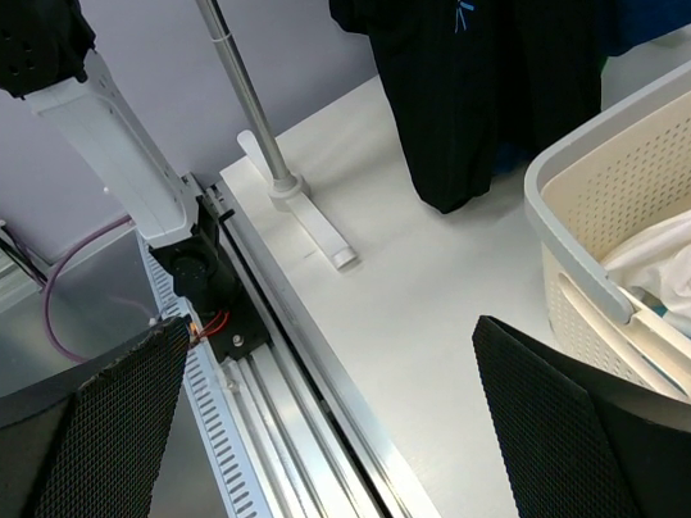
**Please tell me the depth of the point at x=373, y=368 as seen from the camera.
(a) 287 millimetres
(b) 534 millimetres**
(b) 534 millimetres

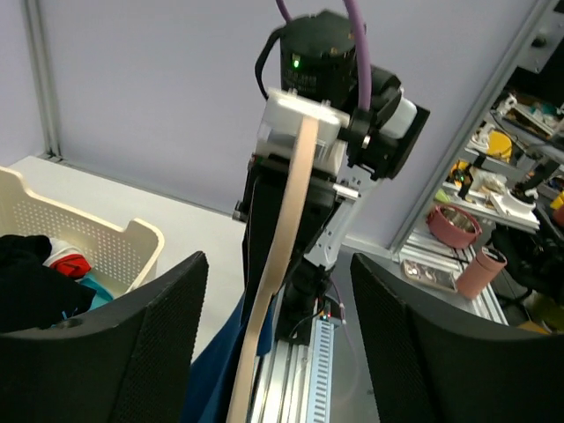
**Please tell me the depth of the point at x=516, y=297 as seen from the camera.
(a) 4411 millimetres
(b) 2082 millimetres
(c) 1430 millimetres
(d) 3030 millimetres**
(b) 2082 millimetres

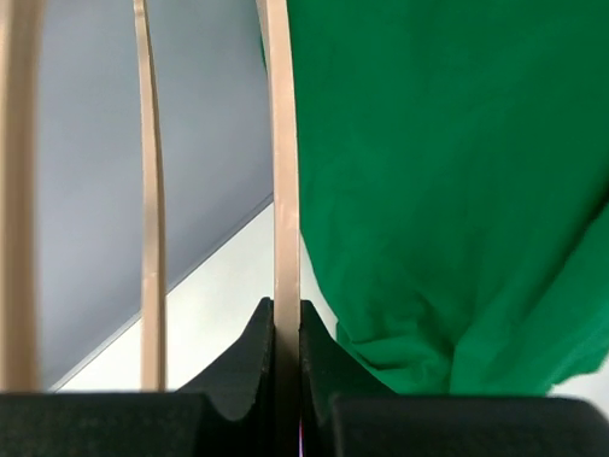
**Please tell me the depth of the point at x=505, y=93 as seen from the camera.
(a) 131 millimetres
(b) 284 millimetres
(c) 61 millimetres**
(b) 284 millimetres

